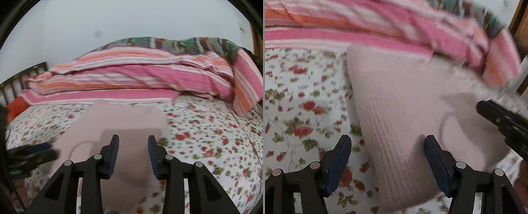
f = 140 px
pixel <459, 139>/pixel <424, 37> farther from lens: pixel <424, 37>
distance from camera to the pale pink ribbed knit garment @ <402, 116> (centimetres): 14.2
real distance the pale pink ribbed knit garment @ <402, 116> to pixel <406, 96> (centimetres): 3.9
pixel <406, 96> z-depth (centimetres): 17.3
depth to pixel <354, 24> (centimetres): 33.6
